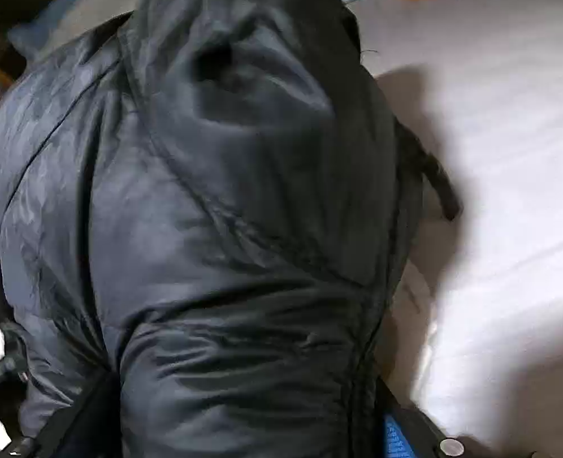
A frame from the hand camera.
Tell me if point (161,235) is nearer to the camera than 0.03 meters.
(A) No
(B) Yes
A

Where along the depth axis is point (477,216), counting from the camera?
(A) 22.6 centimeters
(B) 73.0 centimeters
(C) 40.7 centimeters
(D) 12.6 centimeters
D

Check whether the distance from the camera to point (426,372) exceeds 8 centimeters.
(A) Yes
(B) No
A

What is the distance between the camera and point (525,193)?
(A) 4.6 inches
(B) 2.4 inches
A

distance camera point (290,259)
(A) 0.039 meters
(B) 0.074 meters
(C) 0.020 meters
B

